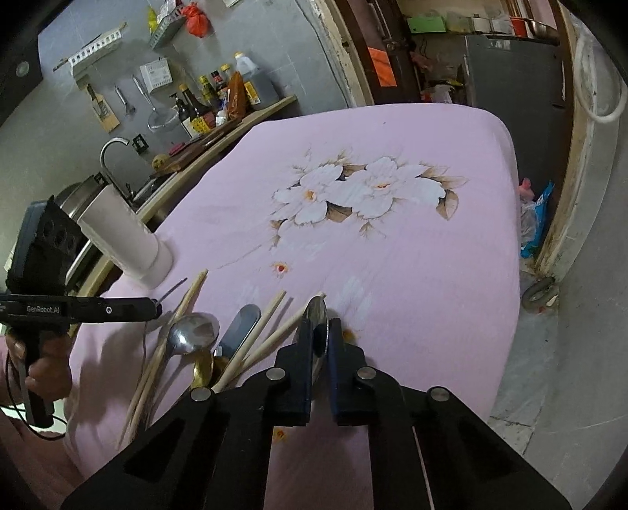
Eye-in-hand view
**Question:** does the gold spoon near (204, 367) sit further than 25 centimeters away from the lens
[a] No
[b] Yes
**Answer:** [a]

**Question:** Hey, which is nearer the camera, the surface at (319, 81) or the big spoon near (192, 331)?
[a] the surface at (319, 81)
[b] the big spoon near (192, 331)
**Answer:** [b]

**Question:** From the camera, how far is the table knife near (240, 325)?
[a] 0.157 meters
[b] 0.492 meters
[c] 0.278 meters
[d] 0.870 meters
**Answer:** [a]

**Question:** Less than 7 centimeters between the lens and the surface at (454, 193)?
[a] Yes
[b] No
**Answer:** [b]

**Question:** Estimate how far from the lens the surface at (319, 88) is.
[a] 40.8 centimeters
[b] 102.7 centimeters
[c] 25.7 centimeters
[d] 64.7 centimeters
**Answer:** [d]

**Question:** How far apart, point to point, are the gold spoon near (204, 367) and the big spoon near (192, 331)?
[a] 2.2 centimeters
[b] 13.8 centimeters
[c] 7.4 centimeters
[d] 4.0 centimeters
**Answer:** [d]

